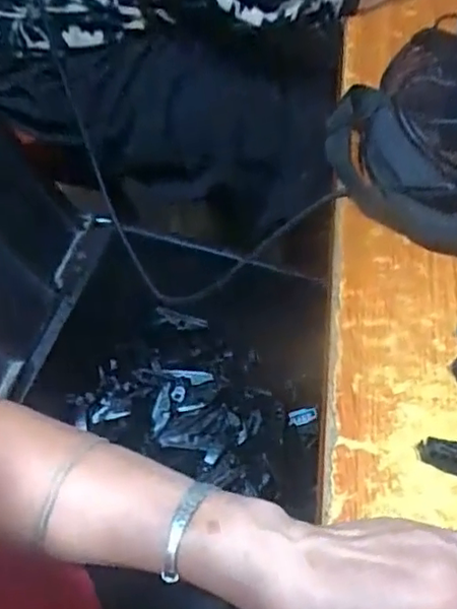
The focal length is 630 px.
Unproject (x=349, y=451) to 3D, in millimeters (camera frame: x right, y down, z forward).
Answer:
(77, 94, 387)

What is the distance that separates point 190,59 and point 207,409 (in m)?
0.41

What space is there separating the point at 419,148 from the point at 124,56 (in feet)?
1.25

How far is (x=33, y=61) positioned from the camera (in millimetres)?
763

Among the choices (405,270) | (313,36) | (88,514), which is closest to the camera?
(88,514)

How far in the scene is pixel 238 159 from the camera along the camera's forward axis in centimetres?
86.1

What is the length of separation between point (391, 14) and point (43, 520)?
1.938 ft

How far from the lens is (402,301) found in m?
0.46

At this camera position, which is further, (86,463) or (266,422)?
(266,422)

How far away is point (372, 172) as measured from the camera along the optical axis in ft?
1.72

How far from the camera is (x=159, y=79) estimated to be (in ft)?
2.68

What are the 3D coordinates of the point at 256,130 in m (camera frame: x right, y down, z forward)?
(0.035, -0.199, 0.831)

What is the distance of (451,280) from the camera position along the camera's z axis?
48.3 centimetres

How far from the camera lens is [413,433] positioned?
0.40 metres

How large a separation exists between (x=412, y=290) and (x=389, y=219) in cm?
6.6

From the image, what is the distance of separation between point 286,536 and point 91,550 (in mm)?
100

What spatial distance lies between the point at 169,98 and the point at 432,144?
412mm

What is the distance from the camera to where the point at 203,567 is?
281mm

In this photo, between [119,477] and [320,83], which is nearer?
[119,477]

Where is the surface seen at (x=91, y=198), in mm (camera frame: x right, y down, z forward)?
(-199, -143, 991)

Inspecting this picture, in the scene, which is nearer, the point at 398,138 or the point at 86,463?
the point at 86,463

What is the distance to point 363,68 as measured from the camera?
68.7cm

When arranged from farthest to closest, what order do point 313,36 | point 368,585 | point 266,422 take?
1. point 266,422
2. point 313,36
3. point 368,585
